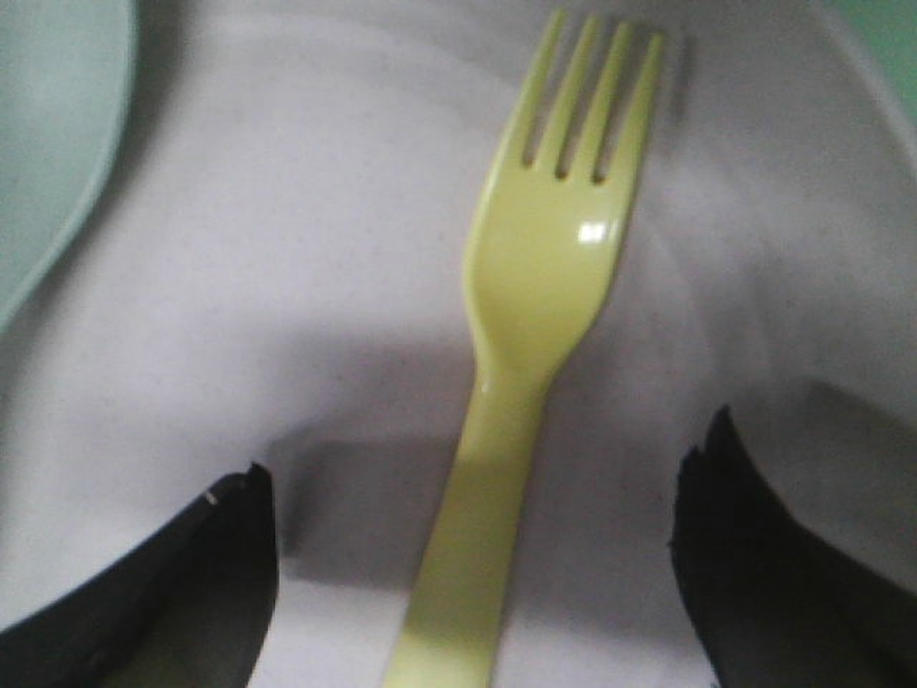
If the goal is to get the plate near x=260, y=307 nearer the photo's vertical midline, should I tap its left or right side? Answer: Left.
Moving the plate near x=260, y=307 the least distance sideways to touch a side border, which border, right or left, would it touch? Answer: Left.
